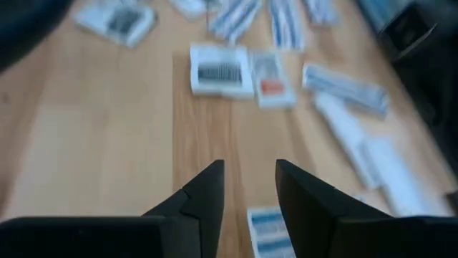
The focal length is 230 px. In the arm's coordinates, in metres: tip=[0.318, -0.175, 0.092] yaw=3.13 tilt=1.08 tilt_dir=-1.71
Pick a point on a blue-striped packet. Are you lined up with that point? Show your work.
Blue-striped packet: pixel (266, 228)
Where the gripper would land, going straight down: (227, 212)
Gap right in the image ~ 0.026 m
Gap up in the image ~ -0.008 m
Image right, in the arm's axes = (cos(yaw), sin(yaw)) = (cos(3.13), sin(3.13)) = (-1.000, 0.012)
Image up, in the arm's axes = (-sin(yaw), cos(yaw)) = (-0.012, -1.000)
Move = gap right * image right + gap up * image up = 0.026 * (-1.000, 0.012) + (-0.008) * (-0.012, -1.000) = (-0.026, 0.008) m
Target = tip + move = (0.318, -0.175) + (-0.026, 0.008) = (0.292, -0.167) m
Distance to move = sqrt((-0.026)**2 + 0.008**2) = 0.027 m
Lined up (within 0.02 m)? 0.027 >= 0.02, so no
